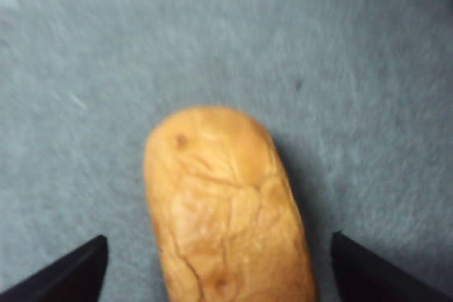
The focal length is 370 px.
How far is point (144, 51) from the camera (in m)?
0.17
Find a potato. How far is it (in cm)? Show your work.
Position in the image: (228, 233)
Opposite edges: (158, 250), (301, 219)
Apparent span = √((301 − 158)² + (250 − 219)²) = 146 px
Physical span ≈ 4.4 cm
Distance = focal length × physical span / apparent span = 370 × 4.4 / 146 = 11.2 cm
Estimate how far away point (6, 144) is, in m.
0.16
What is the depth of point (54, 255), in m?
0.15
